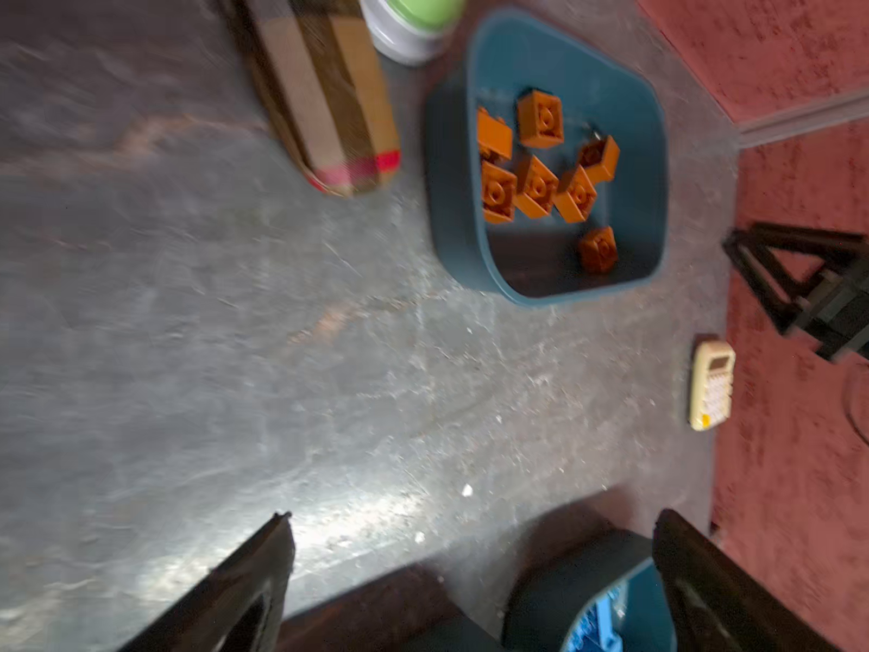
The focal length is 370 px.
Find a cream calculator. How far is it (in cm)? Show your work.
Location: (715, 356)
Endpoints: (707, 428), (716, 341)
Apparent size = sqrt((716 - 707)^2 + (428 - 341)^2) = 87 px
True size: about 13.1 cm
Distance from the camera = focal length * true size / apparent size = 370 * 13.1 / 87 = 55.7 cm
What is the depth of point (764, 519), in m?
0.684
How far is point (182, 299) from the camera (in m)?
0.175
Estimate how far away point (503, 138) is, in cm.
25.2
